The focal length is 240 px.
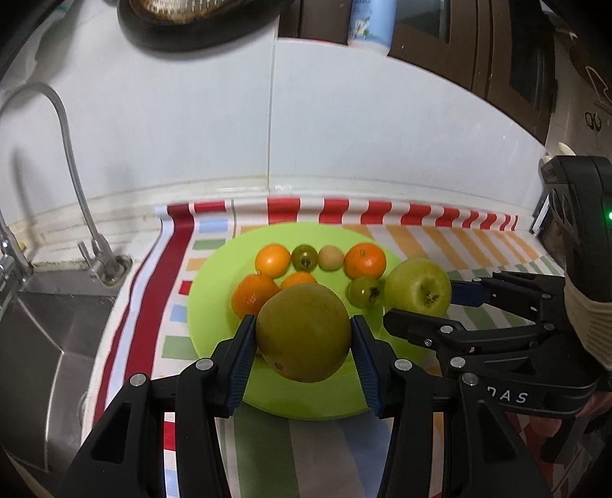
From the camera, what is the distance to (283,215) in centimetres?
31.4

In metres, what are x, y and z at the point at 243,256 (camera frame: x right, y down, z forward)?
(-0.063, -0.004, 0.242)

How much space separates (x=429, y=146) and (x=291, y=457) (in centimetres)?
40.4

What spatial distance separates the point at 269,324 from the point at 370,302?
13.2 cm

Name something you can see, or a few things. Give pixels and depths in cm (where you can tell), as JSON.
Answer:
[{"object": "white tiled wall", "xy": [344, 134], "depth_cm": 27.2}, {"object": "steel sink", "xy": [34, 345]}, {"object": "lime green plate", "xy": [208, 314], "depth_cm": 18.1}, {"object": "large yellow-green pear", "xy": [304, 332], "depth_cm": 9.7}, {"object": "apple", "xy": [419, 286], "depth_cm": 13.8}]

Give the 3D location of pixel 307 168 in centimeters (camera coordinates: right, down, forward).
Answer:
(0.6, -12.3, 29.8)

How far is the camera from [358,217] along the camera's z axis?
336 mm

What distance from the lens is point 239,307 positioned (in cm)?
17.2

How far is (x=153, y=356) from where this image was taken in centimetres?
15.3

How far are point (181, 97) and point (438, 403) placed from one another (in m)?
0.341

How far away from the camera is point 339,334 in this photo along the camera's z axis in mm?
102

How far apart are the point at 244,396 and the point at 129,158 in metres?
0.319

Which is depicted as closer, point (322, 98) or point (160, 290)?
point (160, 290)

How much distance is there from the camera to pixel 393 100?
24.2 cm

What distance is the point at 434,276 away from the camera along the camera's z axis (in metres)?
0.138

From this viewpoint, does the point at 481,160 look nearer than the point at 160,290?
No

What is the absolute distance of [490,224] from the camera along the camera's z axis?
384 millimetres

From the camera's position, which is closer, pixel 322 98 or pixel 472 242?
pixel 322 98
